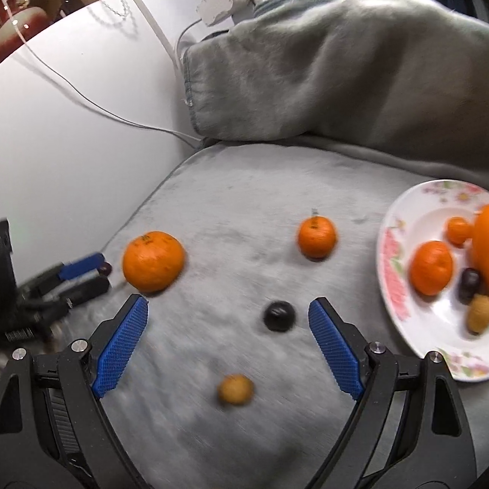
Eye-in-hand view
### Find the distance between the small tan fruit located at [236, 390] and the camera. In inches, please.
The small tan fruit located at [236, 390] sits about 5.3 inches away.

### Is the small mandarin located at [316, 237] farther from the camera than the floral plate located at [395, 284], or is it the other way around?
The small mandarin is the farther one.

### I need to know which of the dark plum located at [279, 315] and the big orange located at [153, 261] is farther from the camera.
The big orange lies farther out.

